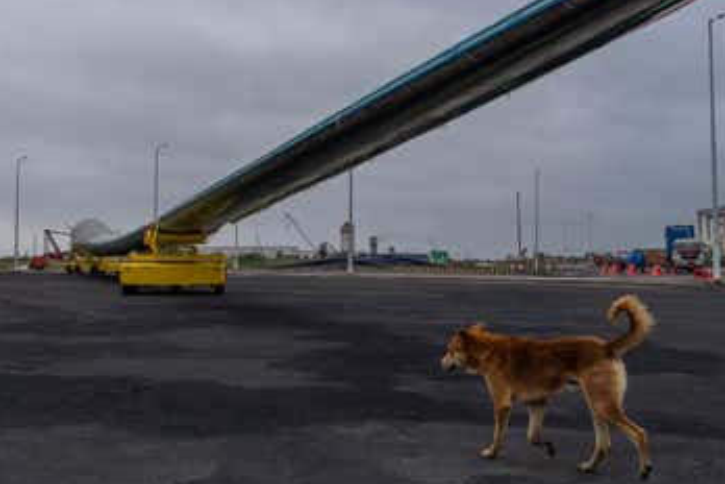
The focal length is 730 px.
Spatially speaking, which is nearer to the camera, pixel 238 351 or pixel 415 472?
pixel 415 472

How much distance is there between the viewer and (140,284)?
23.6 meters

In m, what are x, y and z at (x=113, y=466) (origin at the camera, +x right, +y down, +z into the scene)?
(-1.67, 1.51, 4.74)

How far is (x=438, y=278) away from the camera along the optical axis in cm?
4652

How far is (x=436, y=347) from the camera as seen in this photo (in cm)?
1126

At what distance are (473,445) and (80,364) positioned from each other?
5506 millimetres

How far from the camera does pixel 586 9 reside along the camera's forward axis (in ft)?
45.4

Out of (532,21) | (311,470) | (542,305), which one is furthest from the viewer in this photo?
(542,305)

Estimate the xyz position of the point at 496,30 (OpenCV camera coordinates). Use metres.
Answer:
(2.50, -4.04, 14.23)

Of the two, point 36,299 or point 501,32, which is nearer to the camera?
point 501,32

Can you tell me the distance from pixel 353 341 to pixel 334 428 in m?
5.91

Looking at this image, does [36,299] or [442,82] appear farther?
[36,299]

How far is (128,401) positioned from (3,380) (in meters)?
1.91

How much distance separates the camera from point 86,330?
12.7 m

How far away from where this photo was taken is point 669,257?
64707 millimetres

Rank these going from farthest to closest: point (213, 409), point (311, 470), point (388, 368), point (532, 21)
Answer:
point (532, 21)
point (388, 368)
point (213, 409)
point (311, 470)

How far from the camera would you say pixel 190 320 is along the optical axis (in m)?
15.2

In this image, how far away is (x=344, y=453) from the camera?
5.28 m

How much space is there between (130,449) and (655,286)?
31.1 meters

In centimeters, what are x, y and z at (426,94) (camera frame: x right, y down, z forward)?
(136, -329, 1651)

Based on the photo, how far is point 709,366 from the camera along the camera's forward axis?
394 inches

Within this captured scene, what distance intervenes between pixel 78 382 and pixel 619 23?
11894mm

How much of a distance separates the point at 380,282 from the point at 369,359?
2944 cm
